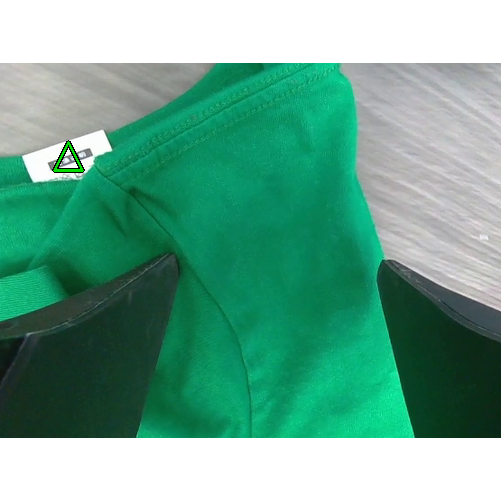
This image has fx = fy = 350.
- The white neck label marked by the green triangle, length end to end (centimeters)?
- My estimate is 3.2cm.
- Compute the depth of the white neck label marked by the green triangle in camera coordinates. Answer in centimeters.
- Around 13.7cm.
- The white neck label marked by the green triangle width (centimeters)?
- 1.5cm wide.
